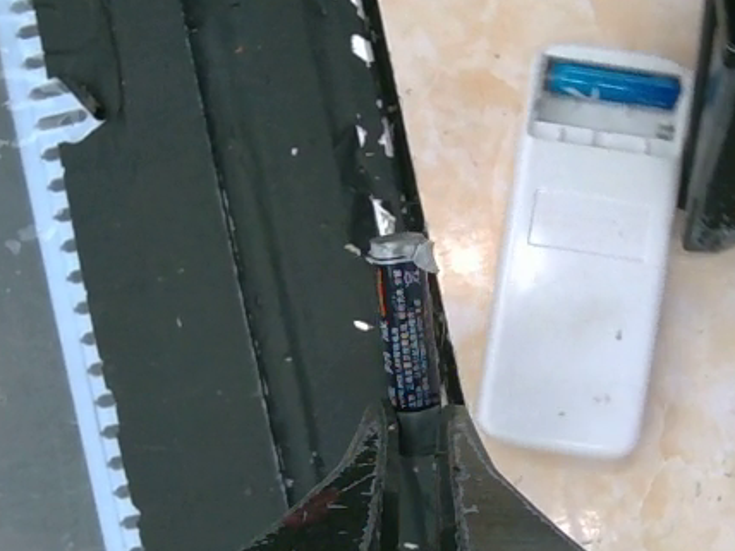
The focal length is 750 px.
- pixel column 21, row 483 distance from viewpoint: 26.7 centimetres.
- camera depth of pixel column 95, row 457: 26.4 centimetres.
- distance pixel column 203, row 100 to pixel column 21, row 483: 14.7 centimetres.
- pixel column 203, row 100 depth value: 26.7 centimetres.
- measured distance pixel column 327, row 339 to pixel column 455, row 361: 4.5 centimetres.
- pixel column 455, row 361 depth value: 25.5 centimetres.
